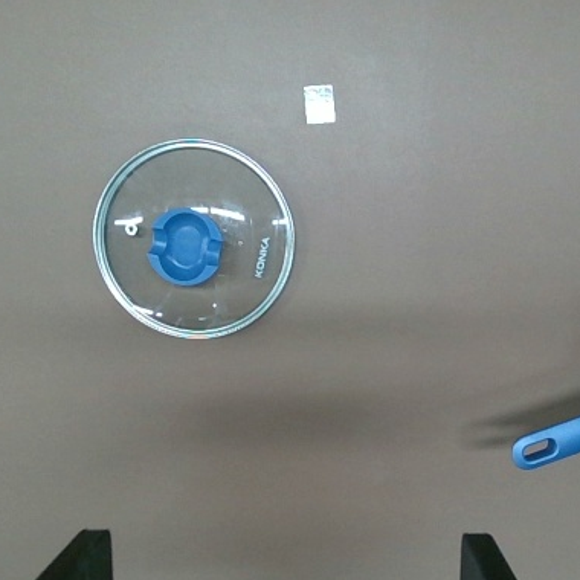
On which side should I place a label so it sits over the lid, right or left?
Left.
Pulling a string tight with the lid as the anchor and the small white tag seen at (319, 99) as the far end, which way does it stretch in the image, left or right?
Right.
